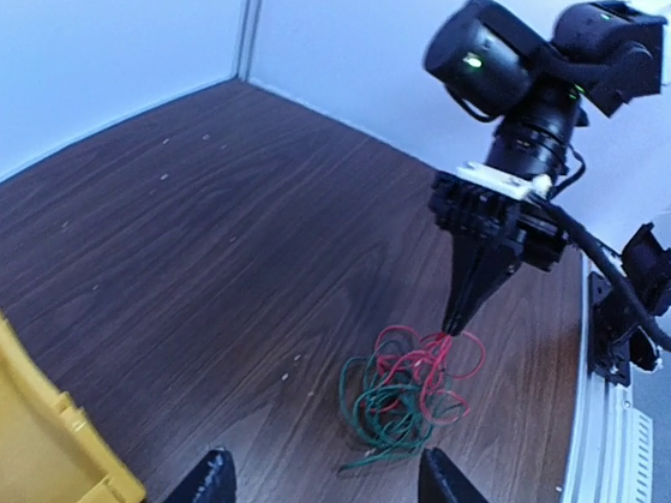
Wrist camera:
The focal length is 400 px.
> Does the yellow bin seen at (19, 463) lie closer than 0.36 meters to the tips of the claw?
Yep
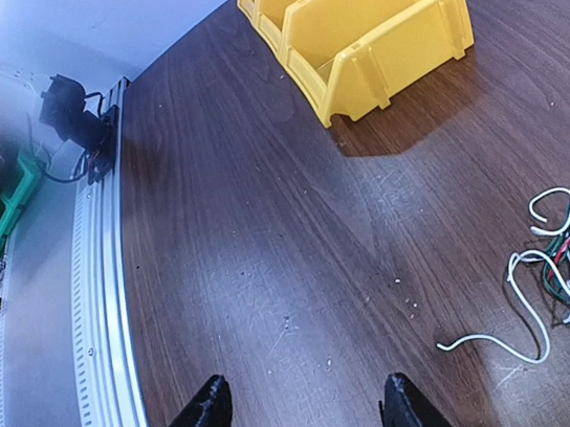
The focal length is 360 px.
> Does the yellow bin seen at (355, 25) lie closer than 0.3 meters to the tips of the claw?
Nope
